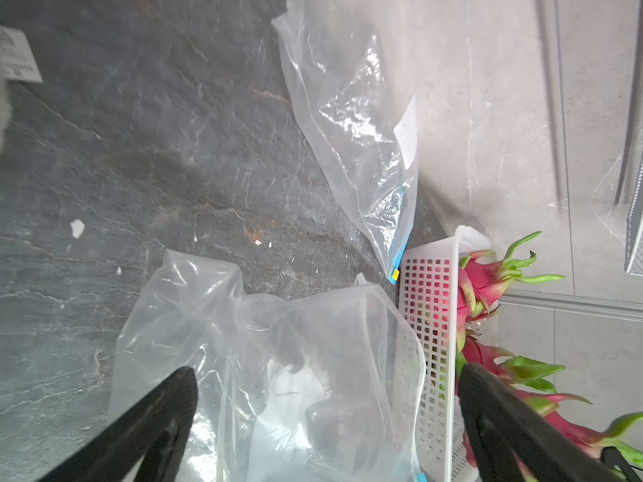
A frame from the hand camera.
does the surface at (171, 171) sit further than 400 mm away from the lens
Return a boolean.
False

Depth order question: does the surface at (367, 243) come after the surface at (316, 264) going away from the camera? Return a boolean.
True

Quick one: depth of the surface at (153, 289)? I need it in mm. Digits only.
204

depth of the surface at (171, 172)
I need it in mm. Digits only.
211

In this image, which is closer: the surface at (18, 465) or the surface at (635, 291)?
surface at (18, 465)

